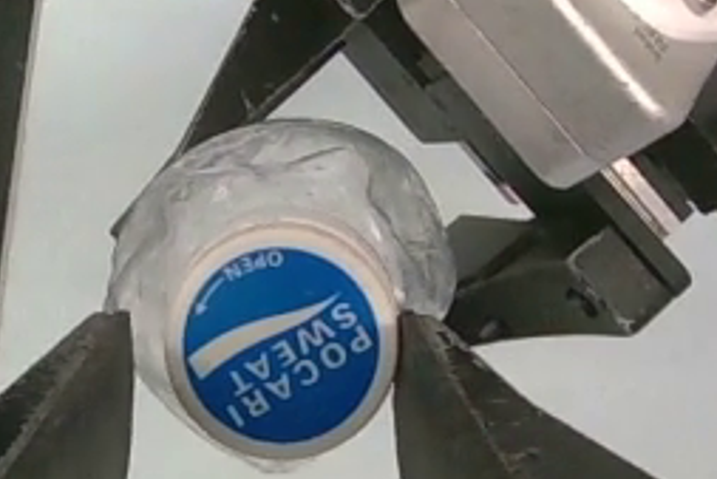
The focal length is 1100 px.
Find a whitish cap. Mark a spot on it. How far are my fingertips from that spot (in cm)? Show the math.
Where the fingertips would meet: pixel (247, 318), depth ~ 14.9 cm
Whitish cap: pixel (287, 344), depth ~ 13.2 cm
Ahead = object depth - fingertip depth = 13.2 - 14.9 = -1.7 cm
Right of the fingertips ~ 0.5 cm
Down from the fingertips ~ 0.1 cm
Straight-line distance = sqrt(ahead**2 + right**2 + down**2) = sqrt((-1.7)**2 + 0.5**2 + 0.1**2) = 1.8 cm
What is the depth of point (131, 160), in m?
0.44
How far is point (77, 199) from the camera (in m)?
0.43
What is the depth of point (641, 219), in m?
0.21
